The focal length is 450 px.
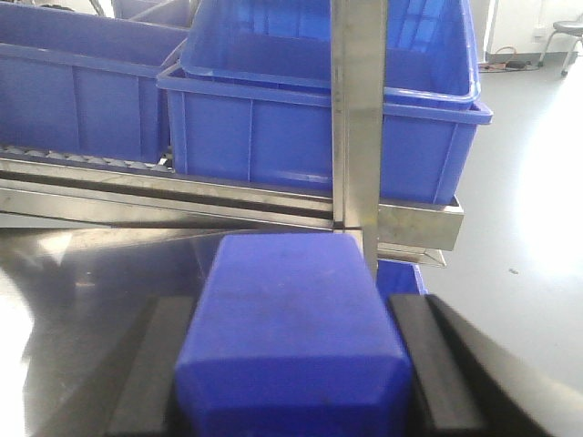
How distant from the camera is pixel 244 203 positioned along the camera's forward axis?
69.4cm

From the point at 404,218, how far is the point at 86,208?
47.5 centimetres

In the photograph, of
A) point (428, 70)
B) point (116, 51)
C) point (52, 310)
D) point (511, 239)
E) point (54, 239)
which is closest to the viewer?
point (52, 310)

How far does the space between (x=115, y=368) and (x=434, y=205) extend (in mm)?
651

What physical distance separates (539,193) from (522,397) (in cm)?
246.8

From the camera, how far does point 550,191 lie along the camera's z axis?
224.4cm

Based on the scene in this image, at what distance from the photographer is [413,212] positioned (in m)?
0.676

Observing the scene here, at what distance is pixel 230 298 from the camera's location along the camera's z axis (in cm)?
9.6

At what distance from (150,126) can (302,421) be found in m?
0.720

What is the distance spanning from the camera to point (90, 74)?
0.696 m

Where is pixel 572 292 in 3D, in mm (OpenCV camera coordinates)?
(983, 315, 1589)

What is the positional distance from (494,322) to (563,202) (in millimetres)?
1000

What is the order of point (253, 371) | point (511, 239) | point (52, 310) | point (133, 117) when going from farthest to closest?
point (511, 239), point (133, 117), point (52, 310), point (253, 371)

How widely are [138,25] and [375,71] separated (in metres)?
0.562

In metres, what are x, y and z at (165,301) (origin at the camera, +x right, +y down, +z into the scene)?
(-0.029, 0.023, 0.106)

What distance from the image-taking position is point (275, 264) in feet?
0.359

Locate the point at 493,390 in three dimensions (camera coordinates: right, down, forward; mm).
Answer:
(32, 30, 73)

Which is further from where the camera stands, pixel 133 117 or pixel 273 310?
pixel 133 117

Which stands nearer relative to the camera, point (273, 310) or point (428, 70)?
point (273, 310)

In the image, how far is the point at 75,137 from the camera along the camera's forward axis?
0.743 m

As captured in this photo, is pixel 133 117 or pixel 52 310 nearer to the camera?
pixel 52 310

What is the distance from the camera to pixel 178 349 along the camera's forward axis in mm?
87

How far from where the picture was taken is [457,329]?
92 mm
